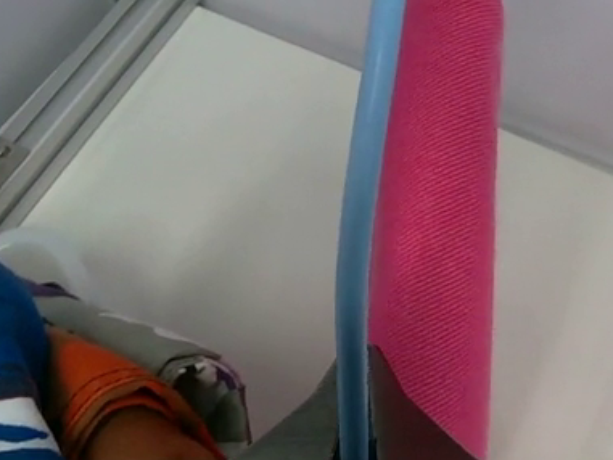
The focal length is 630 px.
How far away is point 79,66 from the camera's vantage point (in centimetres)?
58.5

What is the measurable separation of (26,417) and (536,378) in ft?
1.177

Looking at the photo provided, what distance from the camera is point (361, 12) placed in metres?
0.539

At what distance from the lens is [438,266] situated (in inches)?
6.79

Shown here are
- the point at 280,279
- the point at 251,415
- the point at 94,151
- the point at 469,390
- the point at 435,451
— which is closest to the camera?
the point at 435,451

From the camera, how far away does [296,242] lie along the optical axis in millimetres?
511

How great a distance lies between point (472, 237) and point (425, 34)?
62 millimetres

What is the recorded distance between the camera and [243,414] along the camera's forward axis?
24.0 cm

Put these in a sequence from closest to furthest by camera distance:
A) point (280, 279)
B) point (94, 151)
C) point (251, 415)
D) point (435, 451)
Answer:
point (435, 451)
point (251, 415)
point (280, 279)
point (94, 151)

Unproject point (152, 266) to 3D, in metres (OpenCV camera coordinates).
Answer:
(-0.123, 0.030, 0.518)

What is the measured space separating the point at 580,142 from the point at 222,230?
30.6cm

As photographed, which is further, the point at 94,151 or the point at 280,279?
the point at 94,151

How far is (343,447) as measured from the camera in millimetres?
84

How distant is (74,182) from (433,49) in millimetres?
448

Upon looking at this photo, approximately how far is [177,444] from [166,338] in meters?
0.054

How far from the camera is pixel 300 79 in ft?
1.936

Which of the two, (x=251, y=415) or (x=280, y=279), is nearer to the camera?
(x=251, y=415)

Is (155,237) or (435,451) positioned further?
(155,237)

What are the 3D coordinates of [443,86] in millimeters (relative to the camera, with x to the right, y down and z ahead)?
(40, -42, 184)

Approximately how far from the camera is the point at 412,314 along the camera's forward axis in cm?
17.0

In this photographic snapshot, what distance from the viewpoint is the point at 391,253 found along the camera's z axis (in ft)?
0.579

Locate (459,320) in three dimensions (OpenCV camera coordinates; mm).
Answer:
(43, 25, 172)

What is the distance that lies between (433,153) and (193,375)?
0.115 m
